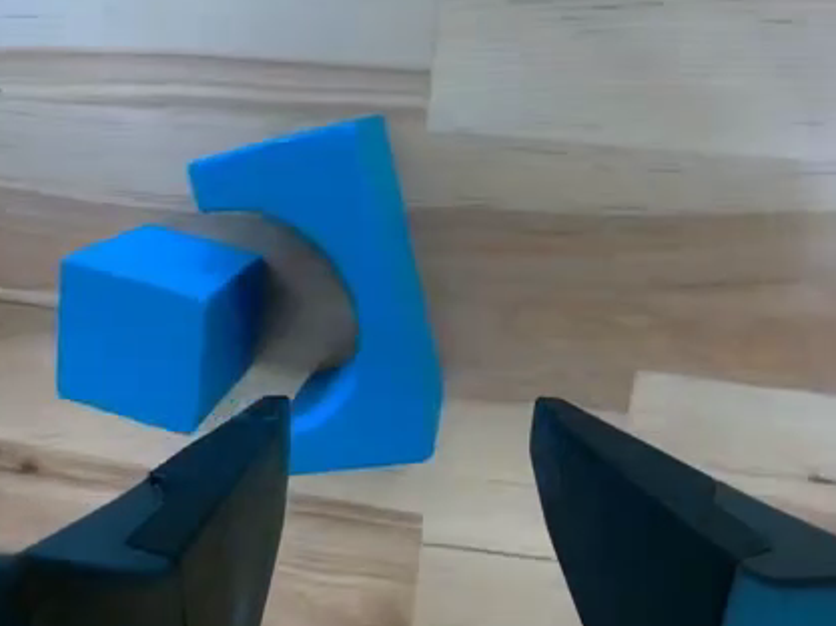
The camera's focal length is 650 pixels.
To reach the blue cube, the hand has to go left.
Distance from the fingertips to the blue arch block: 0.025 m.
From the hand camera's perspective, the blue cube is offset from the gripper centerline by 0.013 m up.
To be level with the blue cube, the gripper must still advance 0.016 m.
